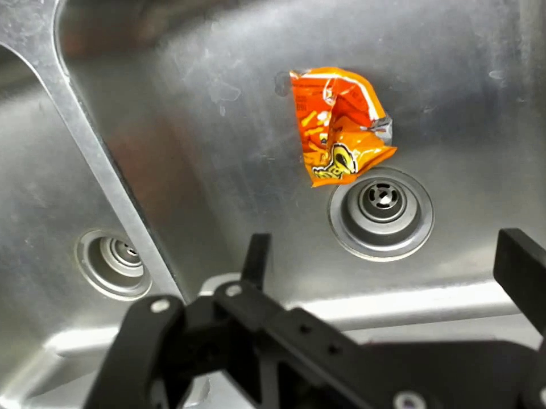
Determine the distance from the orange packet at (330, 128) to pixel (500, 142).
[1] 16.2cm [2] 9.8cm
1

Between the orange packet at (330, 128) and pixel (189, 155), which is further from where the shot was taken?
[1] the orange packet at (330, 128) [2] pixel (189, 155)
2

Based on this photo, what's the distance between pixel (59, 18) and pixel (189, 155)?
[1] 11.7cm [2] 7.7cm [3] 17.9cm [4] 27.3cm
3

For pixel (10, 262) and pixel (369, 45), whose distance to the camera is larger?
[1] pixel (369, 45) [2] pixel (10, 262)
2

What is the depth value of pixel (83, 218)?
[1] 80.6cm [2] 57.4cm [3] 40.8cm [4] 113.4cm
2

